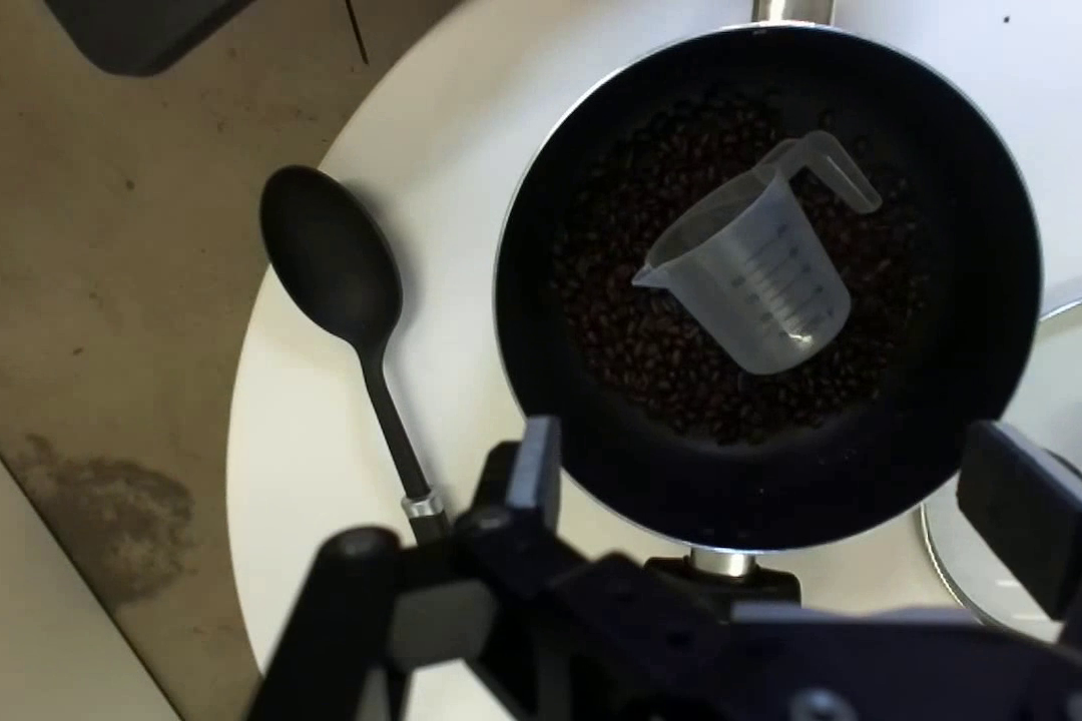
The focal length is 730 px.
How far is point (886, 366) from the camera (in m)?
0.408
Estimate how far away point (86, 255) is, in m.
1.176
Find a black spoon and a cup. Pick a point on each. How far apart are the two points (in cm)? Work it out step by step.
Black spoon: at (329, 249), depth ≈ 40.8 cm
Cup: at (764, 286), depth ≈ 35.7 cm
Gap across the image ≈ 23.3 cm
Depth gap = 40.8 − 35.7 = 5.1 cm
Straight-line distance = √(gap across the image² + depth gap²) = √(23.3² + 5.1²) = 23.9 cm
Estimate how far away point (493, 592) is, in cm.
10.8
